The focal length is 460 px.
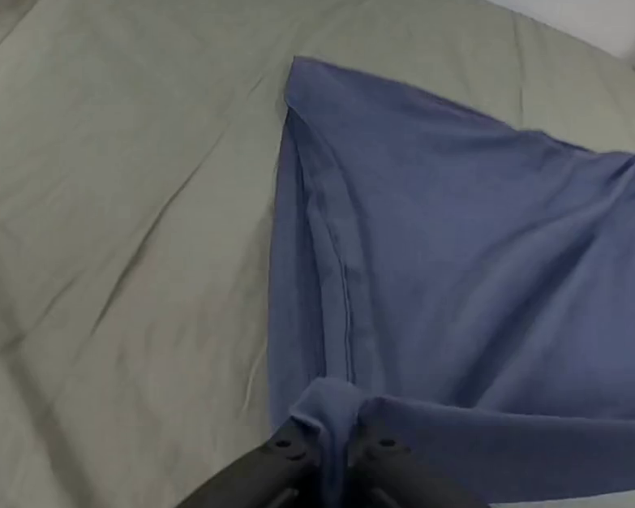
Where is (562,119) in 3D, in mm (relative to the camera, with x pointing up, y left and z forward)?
(178, -330, 546)

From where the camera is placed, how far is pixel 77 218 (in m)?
0.274

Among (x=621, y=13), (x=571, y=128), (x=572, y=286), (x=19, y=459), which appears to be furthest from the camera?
(x=621, y=13)

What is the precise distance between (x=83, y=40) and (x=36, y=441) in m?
0.403

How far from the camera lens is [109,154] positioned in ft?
1.036

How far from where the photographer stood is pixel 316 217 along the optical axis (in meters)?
0.313

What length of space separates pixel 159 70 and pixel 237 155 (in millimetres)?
145

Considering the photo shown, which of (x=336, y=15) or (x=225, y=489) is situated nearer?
(x=225, y=489)

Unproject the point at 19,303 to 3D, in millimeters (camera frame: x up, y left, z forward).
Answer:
(-31, 168, 227)

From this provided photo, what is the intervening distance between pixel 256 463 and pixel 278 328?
0.170 m

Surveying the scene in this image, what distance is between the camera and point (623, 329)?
302 millimetres

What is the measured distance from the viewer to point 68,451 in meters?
0.188

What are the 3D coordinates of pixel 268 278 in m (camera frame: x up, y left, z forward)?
(-0.015, 0.029, 0.278)

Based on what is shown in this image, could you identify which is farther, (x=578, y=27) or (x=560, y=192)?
(x=578, y=27)

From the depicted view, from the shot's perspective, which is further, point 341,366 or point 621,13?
point 621,13

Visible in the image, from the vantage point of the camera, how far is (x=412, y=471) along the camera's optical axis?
78mm

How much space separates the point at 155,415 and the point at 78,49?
1.239 ft

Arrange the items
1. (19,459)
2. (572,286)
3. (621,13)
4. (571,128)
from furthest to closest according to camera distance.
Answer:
(621,13), (571,128), (572,286), (19,459)

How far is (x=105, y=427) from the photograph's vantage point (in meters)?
0.201

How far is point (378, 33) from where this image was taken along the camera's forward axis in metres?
0.577

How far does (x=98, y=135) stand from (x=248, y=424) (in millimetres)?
247

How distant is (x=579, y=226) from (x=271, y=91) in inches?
12.08

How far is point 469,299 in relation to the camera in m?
0.287
